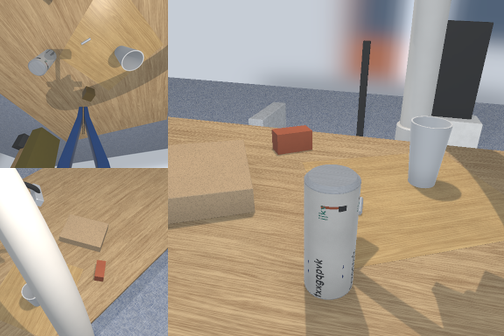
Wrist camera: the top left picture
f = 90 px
1. fingertips to the cube near column 88, row 94, forward component along the tool axis only?
1. 0.074 m 2. 0.163 m 3. 0.110 m 4. 0.243 m
4
2. Which is nearer the gripper, the can or the cup?
1. the cup 2. the can
2
3. Which direction, left or right, aligns the end effector with the driver bit?
1. right 2. left
1
4. what's the side-to-side gap from the fingers to the cube near column 88, row 94
1. right by 0.026 m 2. left by 0.026 m
1
